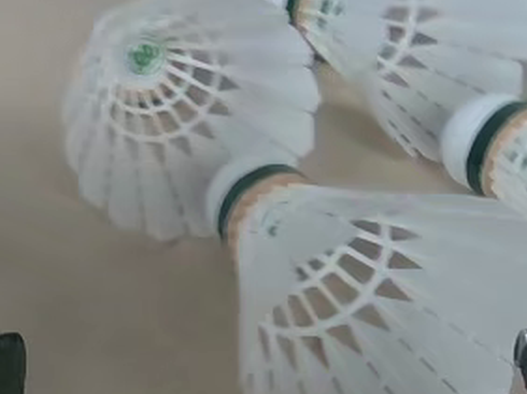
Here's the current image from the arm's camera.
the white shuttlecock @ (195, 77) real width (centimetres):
7.0
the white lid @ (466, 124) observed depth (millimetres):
186
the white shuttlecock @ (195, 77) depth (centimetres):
18.9
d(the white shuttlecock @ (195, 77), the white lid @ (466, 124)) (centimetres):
7.0
